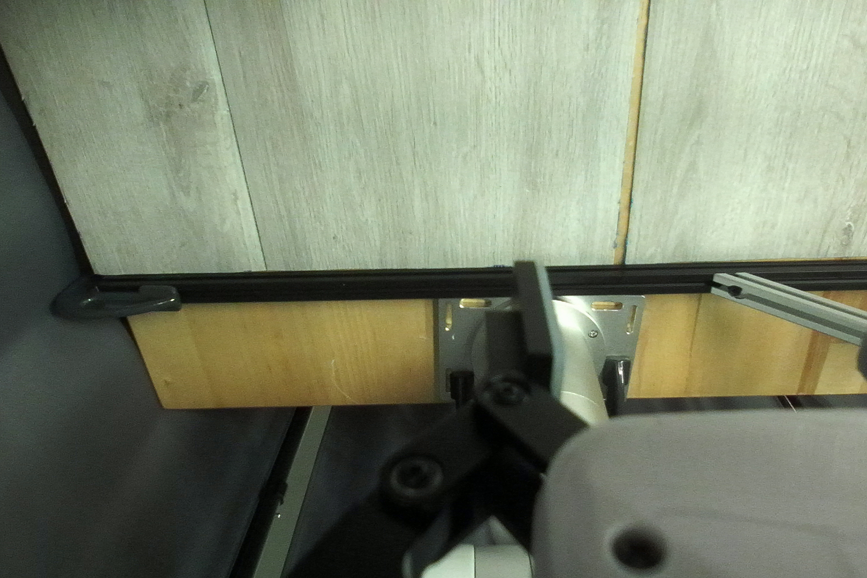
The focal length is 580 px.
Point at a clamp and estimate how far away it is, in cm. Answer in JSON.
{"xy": [135, 302], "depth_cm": 49.4}
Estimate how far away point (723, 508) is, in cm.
6.8
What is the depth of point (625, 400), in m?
0.592
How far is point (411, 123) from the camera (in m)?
0.446
